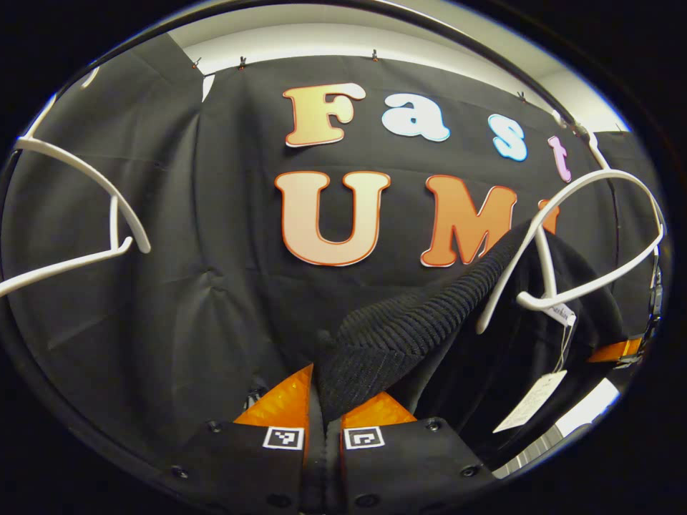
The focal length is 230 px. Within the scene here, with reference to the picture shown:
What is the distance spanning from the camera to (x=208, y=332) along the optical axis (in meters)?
0.58

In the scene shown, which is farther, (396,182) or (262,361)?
(262,361)

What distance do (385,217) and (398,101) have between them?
0.48m

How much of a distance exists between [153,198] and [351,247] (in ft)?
1.88

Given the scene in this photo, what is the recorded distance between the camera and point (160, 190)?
438mm

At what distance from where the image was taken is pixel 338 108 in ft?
1.95

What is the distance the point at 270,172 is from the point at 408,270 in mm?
533

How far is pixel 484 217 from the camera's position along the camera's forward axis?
1.983 ft

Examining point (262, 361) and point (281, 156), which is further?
point (262, 361)

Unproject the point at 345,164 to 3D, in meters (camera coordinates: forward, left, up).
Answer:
(0.608, -0.009, 0.304)

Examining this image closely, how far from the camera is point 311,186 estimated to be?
61.9 centimetres

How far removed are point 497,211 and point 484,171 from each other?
0.499 ft

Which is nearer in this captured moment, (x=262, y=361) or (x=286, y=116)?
(x=286, y=116)

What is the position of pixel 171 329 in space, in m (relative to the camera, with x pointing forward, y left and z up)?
(0.464, 0.465, -0.224)

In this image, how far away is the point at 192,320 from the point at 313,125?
0.76m

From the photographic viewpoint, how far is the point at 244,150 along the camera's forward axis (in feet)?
2.05

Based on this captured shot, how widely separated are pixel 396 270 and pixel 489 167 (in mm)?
510

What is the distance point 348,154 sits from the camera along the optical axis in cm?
60.5

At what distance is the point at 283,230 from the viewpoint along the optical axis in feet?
2.14

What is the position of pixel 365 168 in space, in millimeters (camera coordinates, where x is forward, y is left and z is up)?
(605, -66, 287)

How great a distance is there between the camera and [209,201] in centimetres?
58.2
